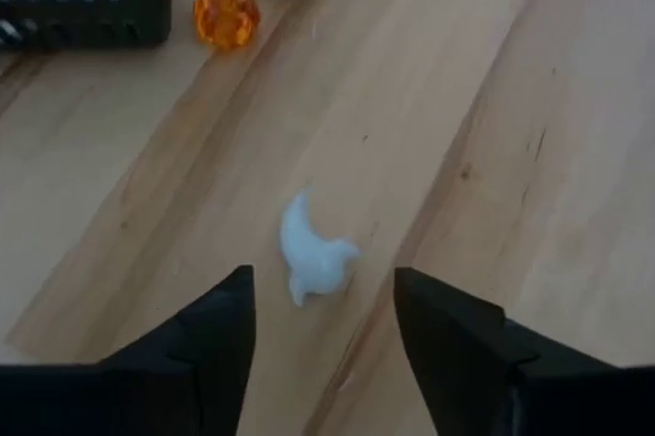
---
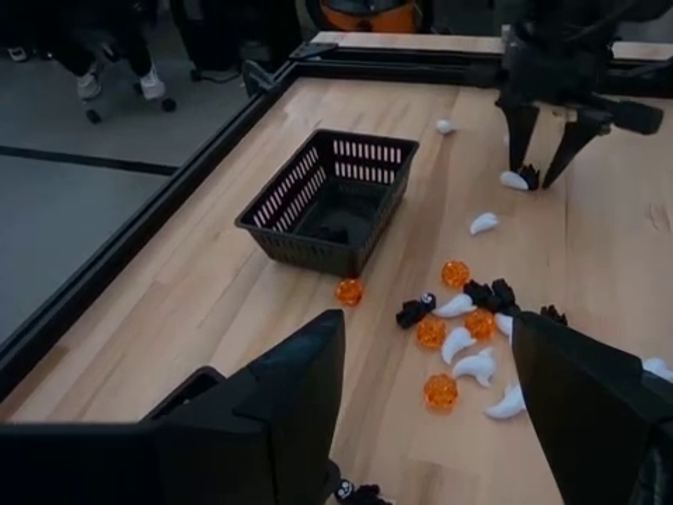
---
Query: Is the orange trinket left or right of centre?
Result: right
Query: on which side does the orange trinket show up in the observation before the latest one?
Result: left
